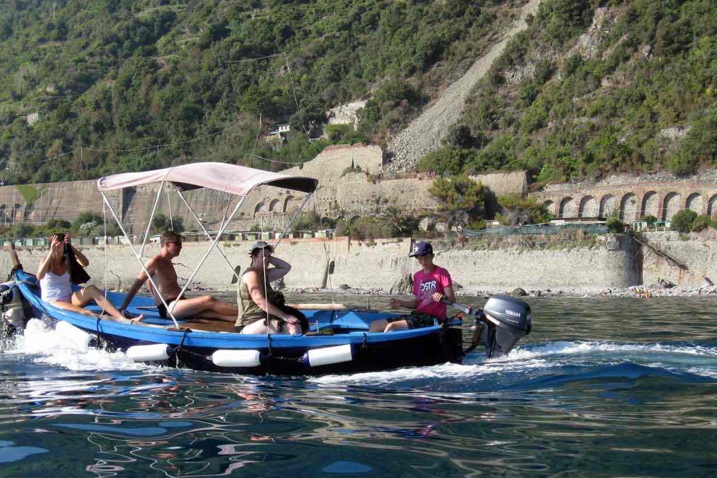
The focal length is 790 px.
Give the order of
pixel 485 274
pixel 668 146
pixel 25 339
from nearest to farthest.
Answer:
pixel 25 339, pixel 485 274, pixel 668 146

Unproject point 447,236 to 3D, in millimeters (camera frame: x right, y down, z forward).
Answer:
(4543, -133, 40200)

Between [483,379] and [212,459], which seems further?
[483,379]

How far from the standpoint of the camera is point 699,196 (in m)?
38.8

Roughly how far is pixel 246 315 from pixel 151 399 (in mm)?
2280

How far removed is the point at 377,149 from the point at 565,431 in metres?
52.6

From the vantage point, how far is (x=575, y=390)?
7.46 meters

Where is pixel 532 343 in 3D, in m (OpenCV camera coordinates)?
(2.46, 1.48, 11.17)

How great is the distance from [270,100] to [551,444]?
7437 cm

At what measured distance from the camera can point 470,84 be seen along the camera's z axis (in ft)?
223

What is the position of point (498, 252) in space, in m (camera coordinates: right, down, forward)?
(6.56, 0.61, 36.90)

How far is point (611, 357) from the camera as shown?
30.2ft

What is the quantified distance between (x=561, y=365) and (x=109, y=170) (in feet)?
250

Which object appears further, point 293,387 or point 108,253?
point 108,253

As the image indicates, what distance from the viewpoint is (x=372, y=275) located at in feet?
132

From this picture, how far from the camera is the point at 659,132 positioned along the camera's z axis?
45855 mm

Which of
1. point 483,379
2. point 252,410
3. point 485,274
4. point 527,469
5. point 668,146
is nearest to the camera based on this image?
point 527,469

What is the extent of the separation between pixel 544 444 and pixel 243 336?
4472 mm

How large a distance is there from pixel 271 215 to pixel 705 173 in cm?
2834

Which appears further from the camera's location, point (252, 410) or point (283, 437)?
point (252, 410)

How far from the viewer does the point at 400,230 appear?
4240 cm

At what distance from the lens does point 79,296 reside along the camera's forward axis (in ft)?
35.8

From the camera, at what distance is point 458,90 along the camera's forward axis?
68730 millimetres
